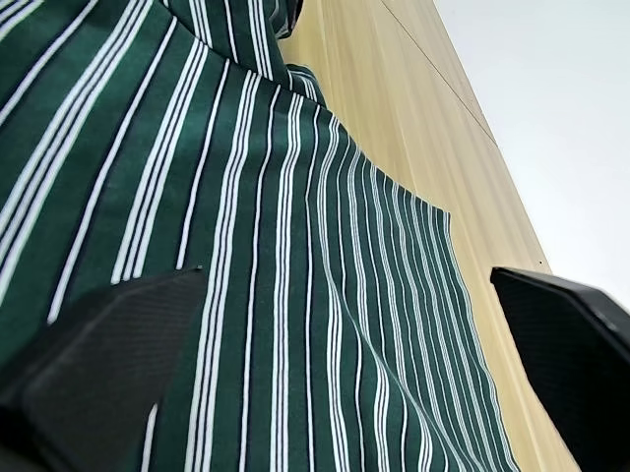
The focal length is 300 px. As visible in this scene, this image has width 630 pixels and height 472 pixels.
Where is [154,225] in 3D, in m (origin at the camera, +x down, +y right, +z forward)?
(-0.012, -0.077, 0.140)

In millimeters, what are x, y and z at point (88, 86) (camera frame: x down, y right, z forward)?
(-80, -111, 143)

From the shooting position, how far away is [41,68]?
13.0 cm

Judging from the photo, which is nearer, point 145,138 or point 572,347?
point 572,347

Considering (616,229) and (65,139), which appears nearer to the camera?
(65,139)

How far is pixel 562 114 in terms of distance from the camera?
2.211 feet

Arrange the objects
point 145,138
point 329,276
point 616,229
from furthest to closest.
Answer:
1. point 616,229
2. point 329,276
3. point 145,138

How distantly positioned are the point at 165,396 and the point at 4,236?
0.267 ft

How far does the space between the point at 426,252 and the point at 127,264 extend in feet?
0.978

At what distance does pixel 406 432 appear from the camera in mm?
194

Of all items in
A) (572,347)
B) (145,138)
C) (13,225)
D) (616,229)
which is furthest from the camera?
(616,229)

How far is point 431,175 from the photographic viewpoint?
1.390ft

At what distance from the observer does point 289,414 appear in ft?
0.490

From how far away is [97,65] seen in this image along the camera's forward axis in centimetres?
14.9

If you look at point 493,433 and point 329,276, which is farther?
point 493,433

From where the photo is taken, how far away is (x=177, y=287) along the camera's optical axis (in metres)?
0.076

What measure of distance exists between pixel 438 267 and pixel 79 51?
35.0 centimetres

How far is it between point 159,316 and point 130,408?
1.9 centimetres

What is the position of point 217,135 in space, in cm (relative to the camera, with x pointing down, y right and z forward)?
(-7.2, -6.3, 18.4)

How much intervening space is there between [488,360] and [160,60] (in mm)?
411

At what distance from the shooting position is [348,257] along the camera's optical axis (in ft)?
0.794

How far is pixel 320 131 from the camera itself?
0.258 metres

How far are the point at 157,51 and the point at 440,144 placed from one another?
0.437 m
